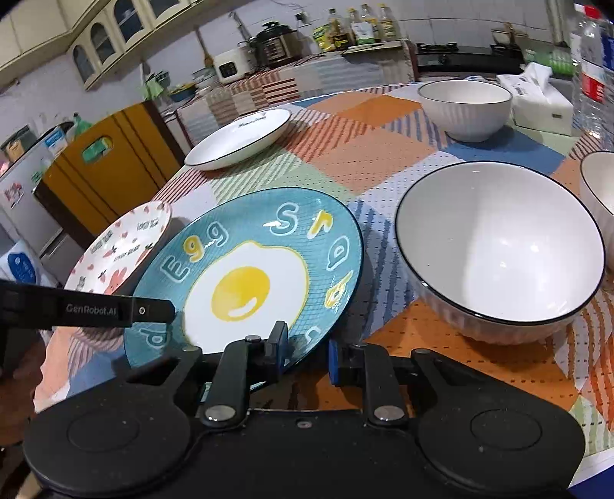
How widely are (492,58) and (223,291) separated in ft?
4.949

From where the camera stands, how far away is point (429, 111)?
278 mm

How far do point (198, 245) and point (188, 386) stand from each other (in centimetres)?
21.3

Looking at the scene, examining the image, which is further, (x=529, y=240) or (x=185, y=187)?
(x=185, y=187)

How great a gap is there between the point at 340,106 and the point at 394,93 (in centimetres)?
11.5

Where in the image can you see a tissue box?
(541, 104)

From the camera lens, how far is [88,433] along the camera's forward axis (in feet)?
0.128

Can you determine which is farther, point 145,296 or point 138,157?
point 138,157

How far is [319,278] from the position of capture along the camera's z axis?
18.4cm

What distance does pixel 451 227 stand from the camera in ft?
0.549

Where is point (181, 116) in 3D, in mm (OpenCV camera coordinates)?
(-768, -933, 1496)

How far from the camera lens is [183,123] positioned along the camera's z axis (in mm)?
1536

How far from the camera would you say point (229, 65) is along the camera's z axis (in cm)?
134.1

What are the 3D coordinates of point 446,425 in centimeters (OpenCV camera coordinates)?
(3.0, 3.4, 4.9)

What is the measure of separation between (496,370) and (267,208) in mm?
223

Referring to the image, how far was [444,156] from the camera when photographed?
27.8cm

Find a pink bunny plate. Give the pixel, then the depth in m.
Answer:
[123,246], 0.366 m

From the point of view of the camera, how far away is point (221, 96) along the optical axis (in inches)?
53.40

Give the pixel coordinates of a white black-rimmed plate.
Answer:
(238,138)

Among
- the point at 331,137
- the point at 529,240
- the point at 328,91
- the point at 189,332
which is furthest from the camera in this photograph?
the point at 328,91
